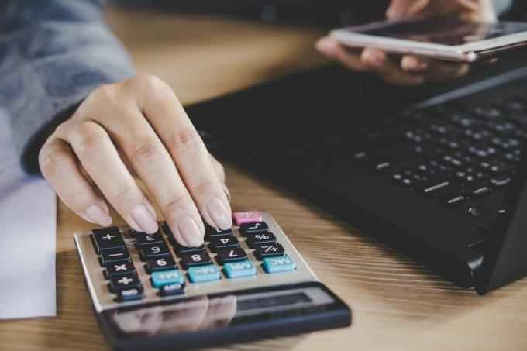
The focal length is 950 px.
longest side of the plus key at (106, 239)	1.4 cm
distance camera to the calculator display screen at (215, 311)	39.9 cm
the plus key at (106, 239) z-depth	44.4 cm
